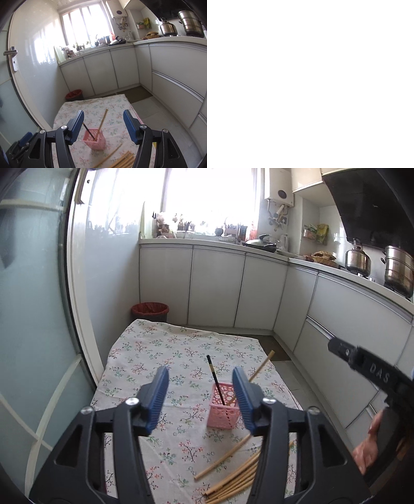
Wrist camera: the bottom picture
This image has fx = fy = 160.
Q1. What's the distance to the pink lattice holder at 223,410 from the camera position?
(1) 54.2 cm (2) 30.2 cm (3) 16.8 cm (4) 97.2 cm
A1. 2

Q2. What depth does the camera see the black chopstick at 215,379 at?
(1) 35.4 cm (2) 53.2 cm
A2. 1

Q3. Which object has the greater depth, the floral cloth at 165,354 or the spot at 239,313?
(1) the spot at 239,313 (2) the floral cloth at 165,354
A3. 1

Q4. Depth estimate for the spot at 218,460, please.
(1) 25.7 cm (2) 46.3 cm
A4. 1

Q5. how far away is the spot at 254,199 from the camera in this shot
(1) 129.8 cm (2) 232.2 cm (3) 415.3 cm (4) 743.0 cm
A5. 1

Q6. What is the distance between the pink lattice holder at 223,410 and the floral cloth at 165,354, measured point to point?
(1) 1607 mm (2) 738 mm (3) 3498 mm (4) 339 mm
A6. 4

